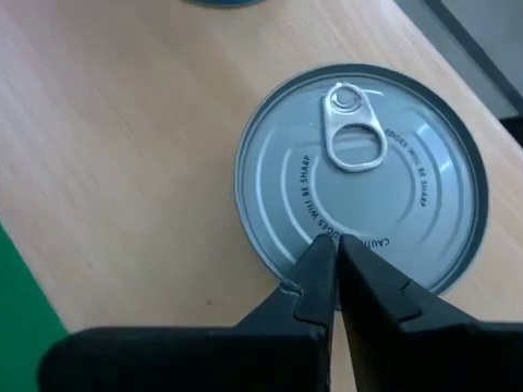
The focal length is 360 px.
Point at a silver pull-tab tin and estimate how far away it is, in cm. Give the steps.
Location: (349, 112)
Endpoints: (336, 84), (365, 170)
Span in pixels = √((365 − 336)² + (170 − 84)²) = 91 px
Physical span ≈ 3.3 cm
Distance from the camera = focal length × physical span / span in pixels = 360 × 3.3 / 91 = 13.1 cm
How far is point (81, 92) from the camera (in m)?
0.136
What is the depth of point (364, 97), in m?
0.130
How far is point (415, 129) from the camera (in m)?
0.129
